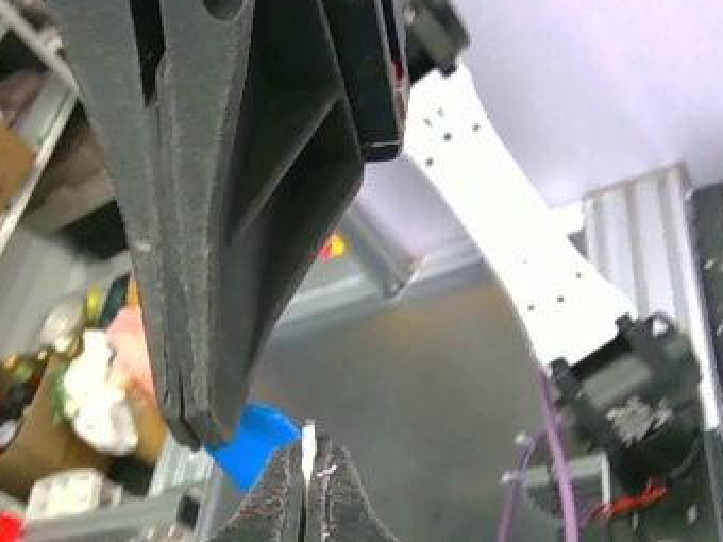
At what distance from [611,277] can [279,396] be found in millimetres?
362

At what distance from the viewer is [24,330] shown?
8.914 ft

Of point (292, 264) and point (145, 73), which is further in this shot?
point (292, 264)

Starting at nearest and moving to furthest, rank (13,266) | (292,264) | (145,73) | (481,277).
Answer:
(145,73)
(292,264)
(481,277)
(13,266)

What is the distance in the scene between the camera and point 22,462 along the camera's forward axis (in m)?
2.010

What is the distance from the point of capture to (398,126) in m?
0.203

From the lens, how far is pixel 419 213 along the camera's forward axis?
85.7 cm

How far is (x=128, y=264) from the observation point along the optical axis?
2.834m

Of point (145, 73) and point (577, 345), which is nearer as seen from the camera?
point (145, 73)

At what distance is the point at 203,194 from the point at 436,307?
69.8 cm

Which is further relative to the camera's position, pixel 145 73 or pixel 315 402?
pixel 315 402

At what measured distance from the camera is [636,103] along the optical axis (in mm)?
736

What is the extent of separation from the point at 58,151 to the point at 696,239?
2336mm

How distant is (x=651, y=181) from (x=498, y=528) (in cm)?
35.9

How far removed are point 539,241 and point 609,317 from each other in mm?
63

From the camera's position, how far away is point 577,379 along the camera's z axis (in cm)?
51.0

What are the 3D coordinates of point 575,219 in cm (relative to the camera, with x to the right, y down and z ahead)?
(20.5, -4.8, 81.4)

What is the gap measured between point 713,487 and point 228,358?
505 millimetres

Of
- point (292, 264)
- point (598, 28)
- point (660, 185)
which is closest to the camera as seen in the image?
point (292, 264)

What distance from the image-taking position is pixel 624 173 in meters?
0.797

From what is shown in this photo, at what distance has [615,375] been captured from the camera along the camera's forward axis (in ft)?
1.653

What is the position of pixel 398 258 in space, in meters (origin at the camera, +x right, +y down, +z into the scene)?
(0.039, -0.012, 0.884)

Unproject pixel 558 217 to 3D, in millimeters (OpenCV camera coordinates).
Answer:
(192, -51, 829)
